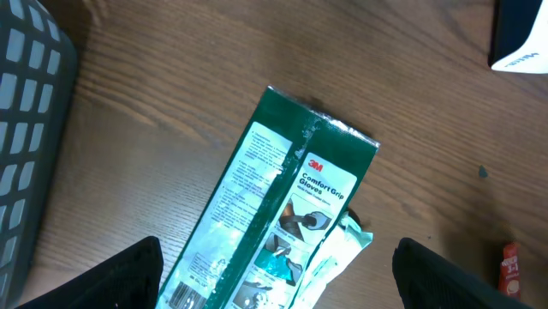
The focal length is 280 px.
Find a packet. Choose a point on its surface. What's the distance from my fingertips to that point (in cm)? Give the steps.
Where the fingertips would meet: pixel (273, 253), depth ≈ 9.5 cm
Packet: pixel (301, 158), depth ≈ 29.9 cm
Ahead = object depth - fingertip depth = 29.9 - 9.5 = 20.4 cm
Right of the fingertips ≈ 2.9 cm
Down from the fingertips ≈ -3.0 cm
Distance = sqrt(ahead^2 + right^2 + down^2) = sqrt(20.4^2 + 2.9^2 + (-3.0)^2) = 20.8 cm
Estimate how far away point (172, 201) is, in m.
0.315
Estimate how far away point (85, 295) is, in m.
0.062
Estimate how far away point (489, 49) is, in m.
0.334
